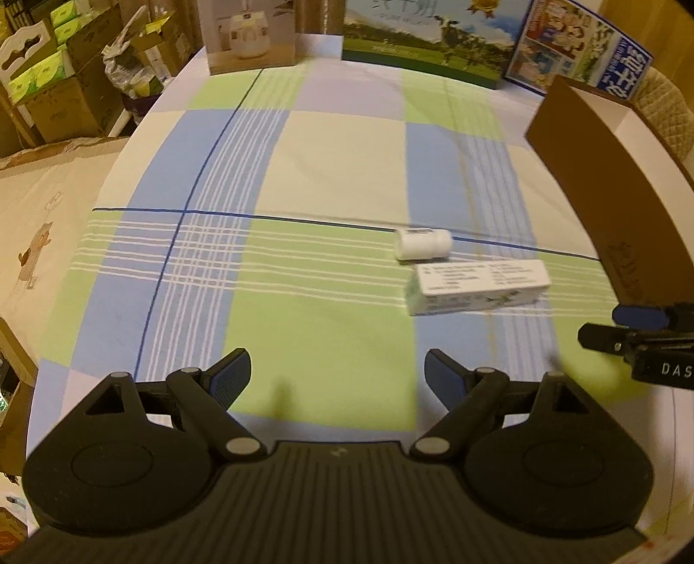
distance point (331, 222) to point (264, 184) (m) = 0.080
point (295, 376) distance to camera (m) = 0.223
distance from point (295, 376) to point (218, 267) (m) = 0.111
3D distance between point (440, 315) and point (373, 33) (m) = 0.418
